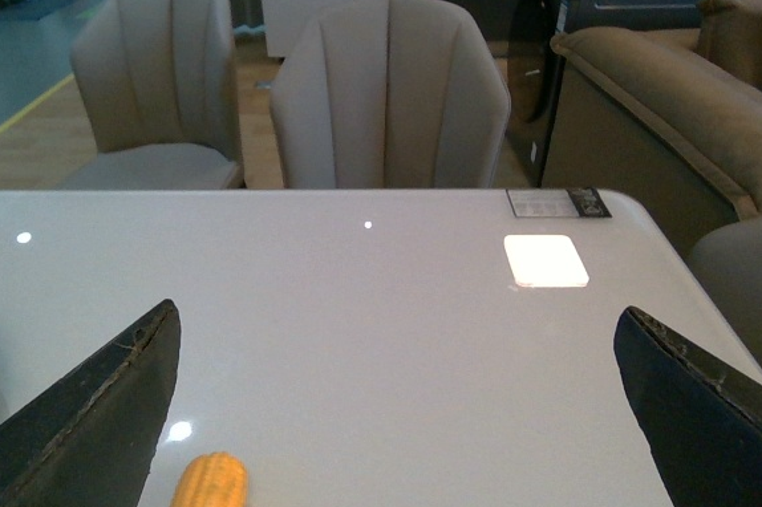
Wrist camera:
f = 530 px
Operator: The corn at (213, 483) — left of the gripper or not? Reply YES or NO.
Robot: YES.
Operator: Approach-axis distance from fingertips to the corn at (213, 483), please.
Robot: 151 mm from the fingertips.
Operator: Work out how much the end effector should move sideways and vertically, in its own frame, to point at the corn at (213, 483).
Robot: It's 110 mm left and 295 mm down in the gripper's frame.
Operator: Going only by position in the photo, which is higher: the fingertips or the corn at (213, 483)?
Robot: In the photo, the fingertips appear higher than the corn at (213, 483).
